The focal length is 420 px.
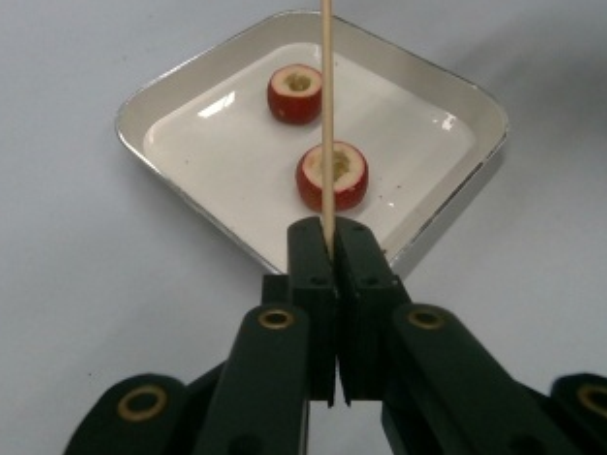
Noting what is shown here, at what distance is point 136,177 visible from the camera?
0.651ft

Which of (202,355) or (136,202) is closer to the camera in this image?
(202,355)

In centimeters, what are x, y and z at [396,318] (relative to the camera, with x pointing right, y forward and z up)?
(1.4, 6.6, -1.4)

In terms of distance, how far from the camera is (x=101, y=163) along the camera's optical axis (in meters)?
0.202

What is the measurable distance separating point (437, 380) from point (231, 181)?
0.158 m

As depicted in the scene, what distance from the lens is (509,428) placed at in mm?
46

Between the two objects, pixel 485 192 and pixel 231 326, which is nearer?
pixel 231 326

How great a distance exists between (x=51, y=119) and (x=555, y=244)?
256 mm

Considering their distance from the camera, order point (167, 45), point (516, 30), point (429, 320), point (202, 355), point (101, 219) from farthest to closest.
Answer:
point (516, 30) → point (167, 45) → point (101, 219) → point (202, 355) → point (429, 320)

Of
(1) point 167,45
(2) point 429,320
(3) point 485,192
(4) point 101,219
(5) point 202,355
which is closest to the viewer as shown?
(2) point 429,320

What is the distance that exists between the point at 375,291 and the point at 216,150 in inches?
6.12

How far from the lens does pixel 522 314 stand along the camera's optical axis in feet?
0.556

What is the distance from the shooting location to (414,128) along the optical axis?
0.224 m

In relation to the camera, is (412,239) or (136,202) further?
(136,202)

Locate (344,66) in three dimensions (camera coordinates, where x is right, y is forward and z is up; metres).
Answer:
(0.024, 0.252, 0.096)

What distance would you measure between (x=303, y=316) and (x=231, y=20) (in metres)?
0.265

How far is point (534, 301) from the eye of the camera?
173 mm

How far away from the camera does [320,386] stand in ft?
0.244

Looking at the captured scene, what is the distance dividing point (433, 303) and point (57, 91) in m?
0.227

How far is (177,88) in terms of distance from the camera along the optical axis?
0.219m

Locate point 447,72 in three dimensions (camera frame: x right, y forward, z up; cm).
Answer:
(7.5, 22.6, 8.2)

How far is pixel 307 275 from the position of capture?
0.252ft

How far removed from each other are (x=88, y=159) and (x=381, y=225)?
145 millimetres
